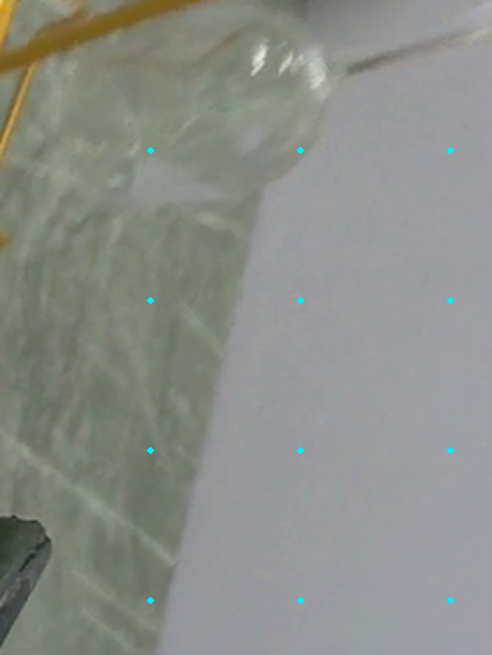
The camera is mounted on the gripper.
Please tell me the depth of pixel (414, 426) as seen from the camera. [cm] 56.1 centimetres
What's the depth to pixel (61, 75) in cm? 54.9 centimetres
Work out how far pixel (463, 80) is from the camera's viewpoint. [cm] 62.4 centimetres
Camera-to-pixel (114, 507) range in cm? 58.7 centimetres
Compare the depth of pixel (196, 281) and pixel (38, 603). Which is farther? pixel (196, 281)
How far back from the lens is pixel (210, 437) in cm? 65.5 centimetres
